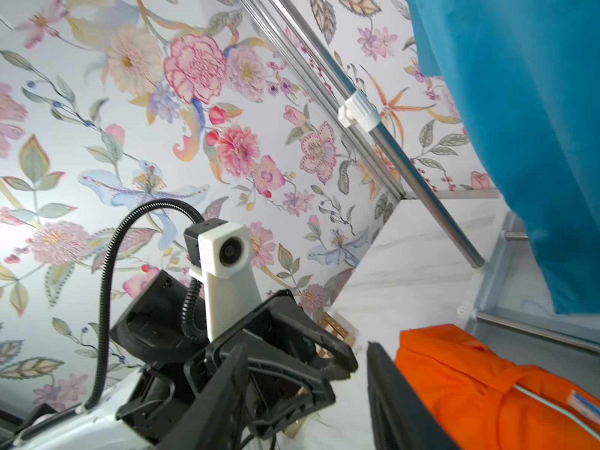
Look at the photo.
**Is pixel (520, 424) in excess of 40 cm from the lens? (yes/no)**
no

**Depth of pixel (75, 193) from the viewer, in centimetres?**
57.4 cm

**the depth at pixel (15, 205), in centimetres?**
54.0 cm

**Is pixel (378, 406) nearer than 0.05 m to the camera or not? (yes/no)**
no

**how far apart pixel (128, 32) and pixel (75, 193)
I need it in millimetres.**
369 mm

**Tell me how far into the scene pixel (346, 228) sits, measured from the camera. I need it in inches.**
33.2 in

